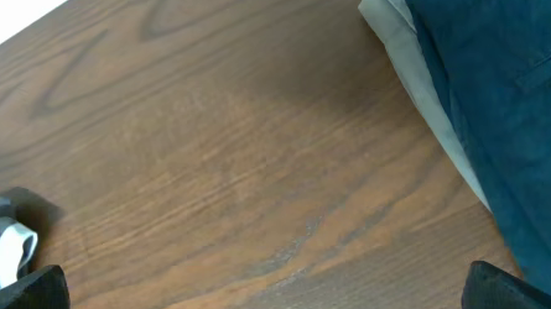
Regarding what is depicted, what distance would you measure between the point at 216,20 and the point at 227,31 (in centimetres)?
1.7

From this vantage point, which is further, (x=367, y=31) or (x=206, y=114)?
(x=206, y=114)

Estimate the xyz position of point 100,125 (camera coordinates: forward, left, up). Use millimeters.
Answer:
(363, 160, 27)

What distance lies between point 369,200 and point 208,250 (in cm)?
12.6

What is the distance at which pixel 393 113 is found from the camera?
0.291 m

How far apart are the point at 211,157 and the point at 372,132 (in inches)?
4.99

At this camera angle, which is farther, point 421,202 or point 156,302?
point 156,302

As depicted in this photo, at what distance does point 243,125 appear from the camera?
1.057 feet

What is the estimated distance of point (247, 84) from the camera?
329mm

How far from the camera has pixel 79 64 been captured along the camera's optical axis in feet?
1.266

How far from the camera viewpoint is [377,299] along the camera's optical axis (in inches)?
10.48

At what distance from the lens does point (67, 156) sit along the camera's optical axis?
1.199ft

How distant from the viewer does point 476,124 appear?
247mm

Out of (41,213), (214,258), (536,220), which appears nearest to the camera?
(536,220)

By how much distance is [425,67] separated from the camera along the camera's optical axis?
10.75 inches

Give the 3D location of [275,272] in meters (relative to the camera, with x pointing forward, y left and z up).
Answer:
(0.288, 0.000, -0.085)

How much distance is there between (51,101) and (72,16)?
0.305 ft

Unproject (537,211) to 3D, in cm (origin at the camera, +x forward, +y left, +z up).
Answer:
(22.9, -14.7, -3.2)

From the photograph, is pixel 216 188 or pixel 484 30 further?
pixel 216 188

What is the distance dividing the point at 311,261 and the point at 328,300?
0.093 ft

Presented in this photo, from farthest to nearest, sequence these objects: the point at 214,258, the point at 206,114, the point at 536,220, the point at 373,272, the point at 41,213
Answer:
the point at 41,213 > the point at 206,114 > the point at 214,258 > the point at 373,272 > the point at 536,220

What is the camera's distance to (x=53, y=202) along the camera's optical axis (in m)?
0.358

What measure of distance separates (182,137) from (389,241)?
0.596 feet
